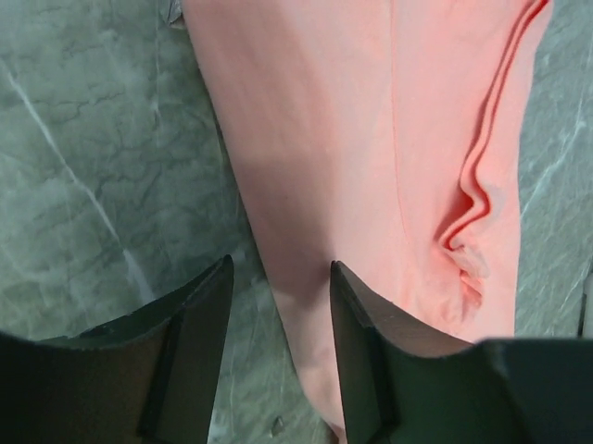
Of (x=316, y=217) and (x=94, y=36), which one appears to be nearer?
(x=94, y=36)

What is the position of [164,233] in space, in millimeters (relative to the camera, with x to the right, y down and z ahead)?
(-50, 3, 137)

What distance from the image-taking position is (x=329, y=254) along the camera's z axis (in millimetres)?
167

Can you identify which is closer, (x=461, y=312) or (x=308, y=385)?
(x=308, y=385)

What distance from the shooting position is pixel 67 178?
11.6cm

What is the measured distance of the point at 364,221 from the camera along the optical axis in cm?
17.6

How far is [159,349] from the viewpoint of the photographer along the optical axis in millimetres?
72

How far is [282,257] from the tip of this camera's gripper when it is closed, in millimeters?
13

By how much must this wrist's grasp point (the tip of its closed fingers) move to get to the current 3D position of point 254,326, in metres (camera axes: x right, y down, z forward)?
(-0.013, 0.030, 0.020)

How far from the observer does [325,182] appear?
0.154 meters

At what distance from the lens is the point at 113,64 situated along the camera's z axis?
11.7 centimetres

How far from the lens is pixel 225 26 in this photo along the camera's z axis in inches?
4.72

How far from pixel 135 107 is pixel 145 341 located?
8.8cm

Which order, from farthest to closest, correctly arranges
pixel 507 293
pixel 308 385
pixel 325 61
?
pixel 507 293
pixel 308 385
pixel 325 61

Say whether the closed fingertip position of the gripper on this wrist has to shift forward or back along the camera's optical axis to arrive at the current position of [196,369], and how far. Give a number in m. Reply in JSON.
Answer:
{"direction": "back", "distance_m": 0.052}

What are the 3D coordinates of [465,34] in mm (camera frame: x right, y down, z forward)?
(91, -102, 192)

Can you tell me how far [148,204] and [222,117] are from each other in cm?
4.2

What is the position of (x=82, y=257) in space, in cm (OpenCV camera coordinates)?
(-7.3, 1.1, 12.3)

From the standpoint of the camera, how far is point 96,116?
11.7 centimetres

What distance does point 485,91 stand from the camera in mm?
210

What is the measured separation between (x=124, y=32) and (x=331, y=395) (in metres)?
0.187

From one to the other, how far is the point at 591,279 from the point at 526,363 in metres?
0.517

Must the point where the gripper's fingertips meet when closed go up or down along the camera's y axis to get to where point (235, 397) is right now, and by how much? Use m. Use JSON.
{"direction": "down", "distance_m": 0.065}

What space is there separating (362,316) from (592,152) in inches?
15.80

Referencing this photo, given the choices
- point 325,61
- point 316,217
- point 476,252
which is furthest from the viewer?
point 476,252

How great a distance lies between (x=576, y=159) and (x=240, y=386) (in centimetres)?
36.7

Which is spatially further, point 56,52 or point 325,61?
point 325,61
